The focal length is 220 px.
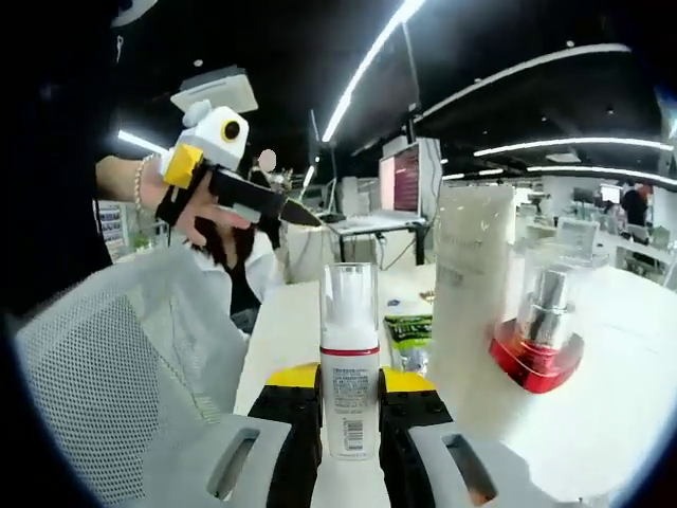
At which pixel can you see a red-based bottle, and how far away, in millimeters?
(537, 333), 57 millimeters

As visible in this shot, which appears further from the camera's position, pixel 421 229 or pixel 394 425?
pixel 421 229

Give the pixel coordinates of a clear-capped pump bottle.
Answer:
(348, 360)

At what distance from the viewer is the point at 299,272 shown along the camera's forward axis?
1952 mm

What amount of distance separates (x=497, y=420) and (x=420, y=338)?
232 mm

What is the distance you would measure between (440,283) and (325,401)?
0.089m

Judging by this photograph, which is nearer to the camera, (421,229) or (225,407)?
(225,407)

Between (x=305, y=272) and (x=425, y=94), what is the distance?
11.080 ft

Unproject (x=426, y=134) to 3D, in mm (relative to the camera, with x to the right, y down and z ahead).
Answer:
(1737, -2979, 4319)

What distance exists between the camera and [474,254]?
9.0 cm

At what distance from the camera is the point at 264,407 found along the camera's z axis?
6.5 centimetres

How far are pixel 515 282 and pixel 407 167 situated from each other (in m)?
0.690

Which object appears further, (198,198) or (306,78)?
(306,78)

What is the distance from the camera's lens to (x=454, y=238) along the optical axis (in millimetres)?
106

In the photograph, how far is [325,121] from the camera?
11.605ft

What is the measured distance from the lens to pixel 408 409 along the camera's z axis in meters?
0.069

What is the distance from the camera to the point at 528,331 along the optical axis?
0.202 ft

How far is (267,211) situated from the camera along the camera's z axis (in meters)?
0.229

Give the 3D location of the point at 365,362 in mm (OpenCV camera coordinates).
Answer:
(6, 45, 95)
